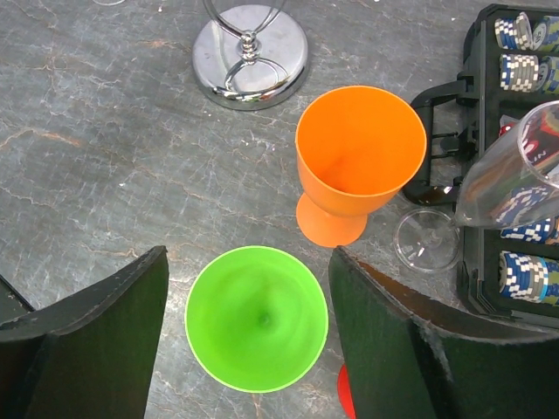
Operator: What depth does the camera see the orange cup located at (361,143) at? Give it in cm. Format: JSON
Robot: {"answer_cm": 31.9}
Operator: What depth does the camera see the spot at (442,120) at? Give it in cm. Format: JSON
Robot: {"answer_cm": 42.9}
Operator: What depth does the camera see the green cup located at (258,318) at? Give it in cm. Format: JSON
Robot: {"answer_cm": 31.5}
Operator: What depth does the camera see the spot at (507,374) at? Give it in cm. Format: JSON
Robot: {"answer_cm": 5.1}
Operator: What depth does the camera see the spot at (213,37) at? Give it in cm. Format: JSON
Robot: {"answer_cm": 45.8}
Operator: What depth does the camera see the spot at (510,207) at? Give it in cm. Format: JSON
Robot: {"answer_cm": 23.4}
